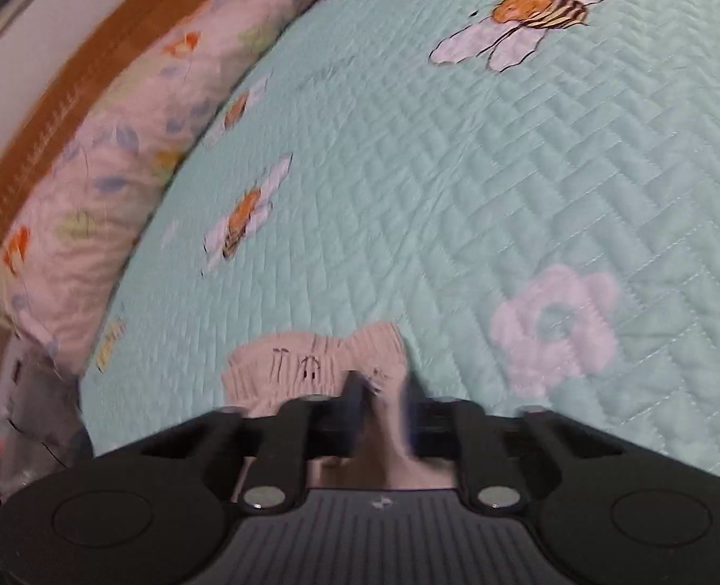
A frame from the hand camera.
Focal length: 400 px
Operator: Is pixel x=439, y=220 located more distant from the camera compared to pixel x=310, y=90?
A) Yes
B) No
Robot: B
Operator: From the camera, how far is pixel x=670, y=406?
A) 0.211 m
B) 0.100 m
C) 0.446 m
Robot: B
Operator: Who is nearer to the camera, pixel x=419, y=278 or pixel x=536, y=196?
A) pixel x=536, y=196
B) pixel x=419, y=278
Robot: A
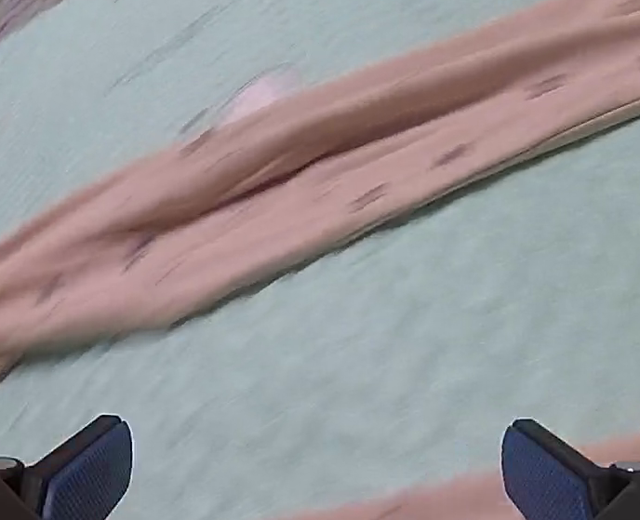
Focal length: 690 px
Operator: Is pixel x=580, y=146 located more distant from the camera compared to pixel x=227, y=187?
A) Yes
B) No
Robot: B
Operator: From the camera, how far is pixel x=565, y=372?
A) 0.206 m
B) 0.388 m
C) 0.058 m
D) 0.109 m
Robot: A
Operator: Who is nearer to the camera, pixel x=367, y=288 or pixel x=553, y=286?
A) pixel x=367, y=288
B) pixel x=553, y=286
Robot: B
